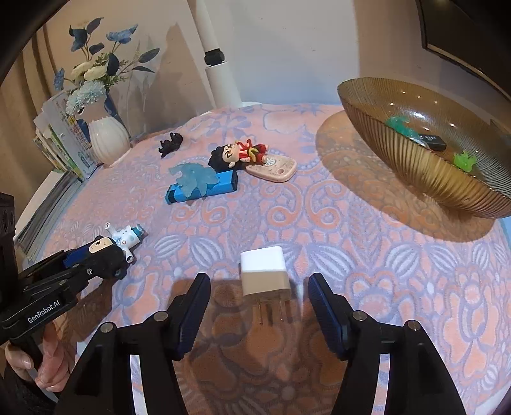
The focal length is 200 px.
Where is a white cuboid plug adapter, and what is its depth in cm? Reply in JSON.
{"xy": [265, 280], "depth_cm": 10.4}
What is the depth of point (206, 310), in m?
0.12
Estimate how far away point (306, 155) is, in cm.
20.4
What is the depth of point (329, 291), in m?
0.09
